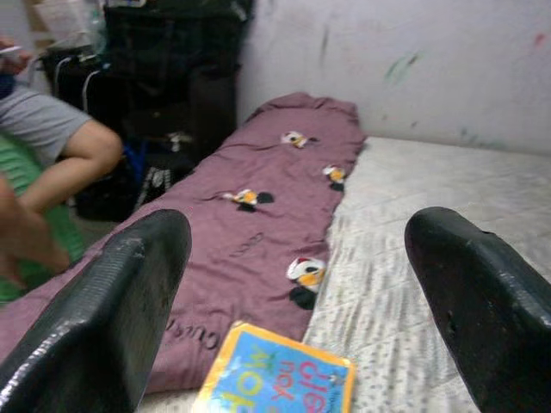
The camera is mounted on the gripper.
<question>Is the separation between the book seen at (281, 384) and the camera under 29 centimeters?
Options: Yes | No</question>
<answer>No</answer>
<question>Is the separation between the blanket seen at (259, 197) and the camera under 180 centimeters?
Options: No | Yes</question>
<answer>Yes</answer>
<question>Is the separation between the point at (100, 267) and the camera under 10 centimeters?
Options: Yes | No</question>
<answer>Yes</answer>
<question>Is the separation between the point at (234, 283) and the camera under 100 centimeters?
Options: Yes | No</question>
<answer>Yes</answer>
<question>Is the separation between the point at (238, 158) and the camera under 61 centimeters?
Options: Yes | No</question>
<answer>No</answer>
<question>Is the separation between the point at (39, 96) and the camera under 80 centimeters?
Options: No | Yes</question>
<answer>No</answer>
